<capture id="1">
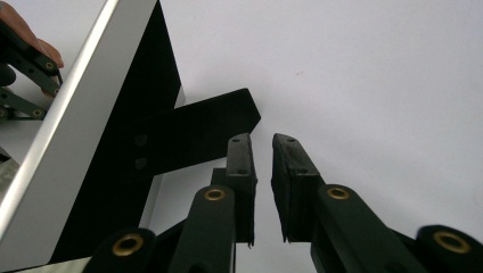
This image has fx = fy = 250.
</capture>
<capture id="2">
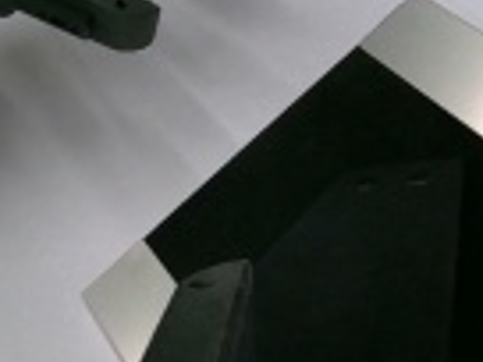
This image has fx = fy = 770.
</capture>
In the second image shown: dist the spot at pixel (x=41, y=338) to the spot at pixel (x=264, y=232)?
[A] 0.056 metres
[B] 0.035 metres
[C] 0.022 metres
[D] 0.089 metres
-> [D] 0.089 metres
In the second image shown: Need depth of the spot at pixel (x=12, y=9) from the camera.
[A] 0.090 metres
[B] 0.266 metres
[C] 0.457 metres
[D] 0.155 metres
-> [B] 0.266 metres
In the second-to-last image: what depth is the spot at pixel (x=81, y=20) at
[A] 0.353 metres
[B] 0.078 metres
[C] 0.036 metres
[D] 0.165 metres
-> [A] 0.353 metres
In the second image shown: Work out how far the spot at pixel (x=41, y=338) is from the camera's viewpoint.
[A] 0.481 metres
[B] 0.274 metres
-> [B] 0.274 metres
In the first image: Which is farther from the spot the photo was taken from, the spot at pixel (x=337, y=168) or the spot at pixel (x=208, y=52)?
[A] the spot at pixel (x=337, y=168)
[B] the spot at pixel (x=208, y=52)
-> [B] the spot at pixel (x=208, y=52)
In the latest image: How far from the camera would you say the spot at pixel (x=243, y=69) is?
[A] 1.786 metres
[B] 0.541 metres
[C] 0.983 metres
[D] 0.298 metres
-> [D] 0.298 metres
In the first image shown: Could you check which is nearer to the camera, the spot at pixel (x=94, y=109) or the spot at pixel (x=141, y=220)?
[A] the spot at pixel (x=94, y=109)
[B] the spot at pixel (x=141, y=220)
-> [A] the spot at pixel (x=94, y=109)
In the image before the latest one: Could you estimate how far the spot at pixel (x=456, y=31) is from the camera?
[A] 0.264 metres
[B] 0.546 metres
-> [A] 0.264 metres
